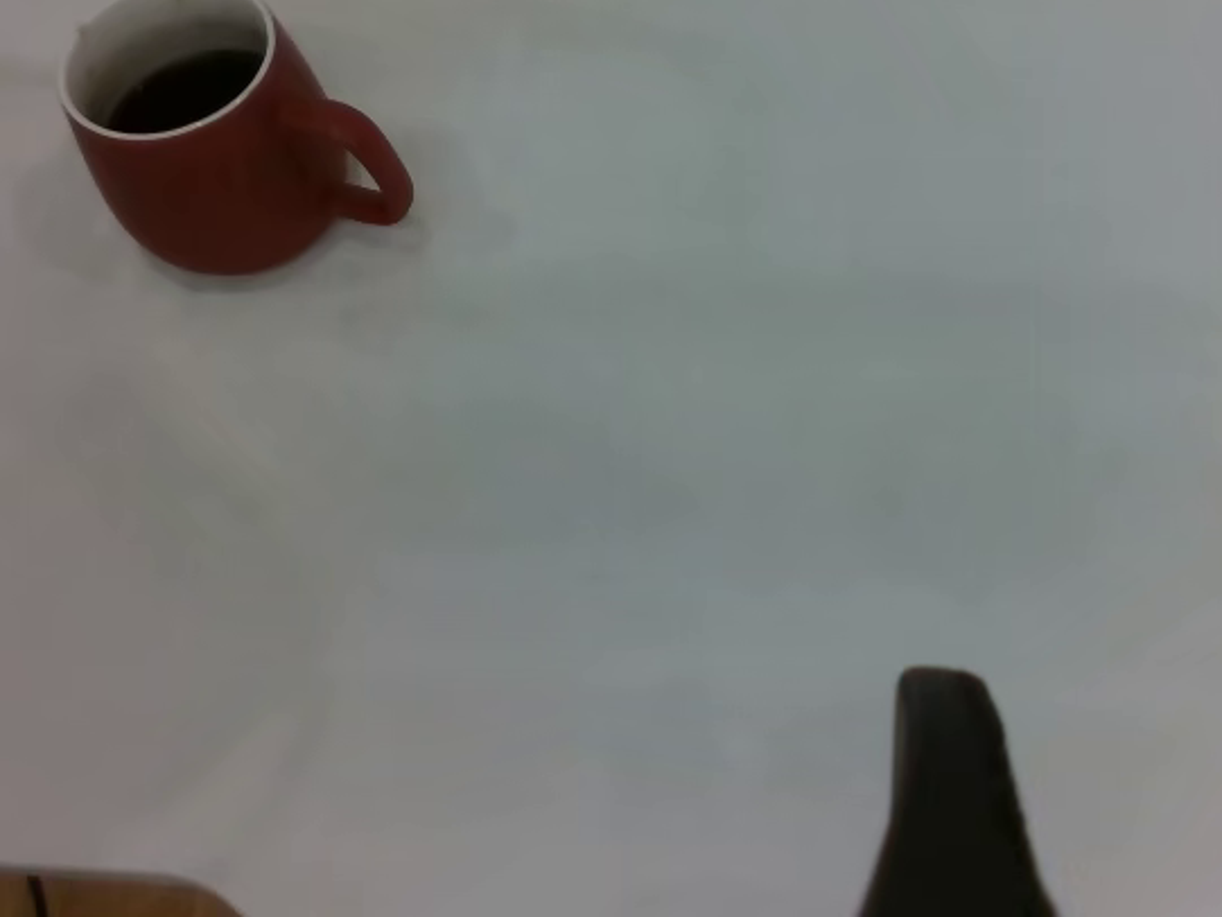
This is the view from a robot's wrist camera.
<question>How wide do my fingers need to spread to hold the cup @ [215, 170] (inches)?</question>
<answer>3.7 inches</answer>
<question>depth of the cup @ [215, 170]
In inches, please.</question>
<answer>20.2 inches</answer>
